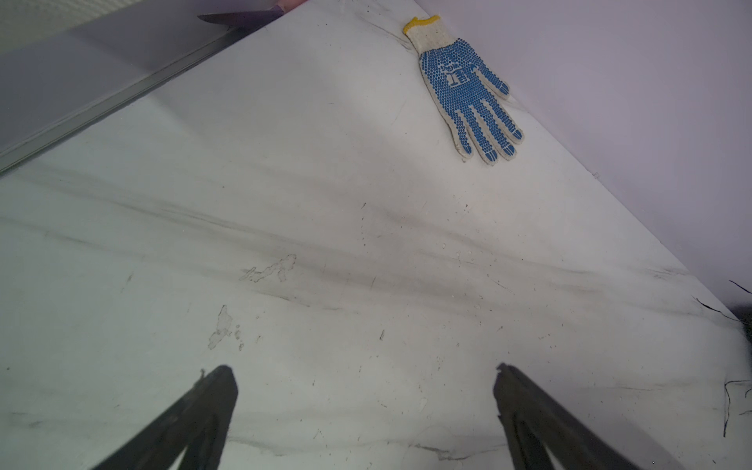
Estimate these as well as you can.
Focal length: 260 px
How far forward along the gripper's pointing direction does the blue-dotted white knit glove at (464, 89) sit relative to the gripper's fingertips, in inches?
13.9 inches.

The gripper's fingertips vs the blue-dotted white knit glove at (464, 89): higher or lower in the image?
Lower.

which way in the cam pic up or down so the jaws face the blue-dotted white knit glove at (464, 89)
Up.

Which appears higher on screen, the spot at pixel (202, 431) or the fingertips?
The fingertips.

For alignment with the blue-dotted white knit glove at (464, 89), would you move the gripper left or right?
Right.

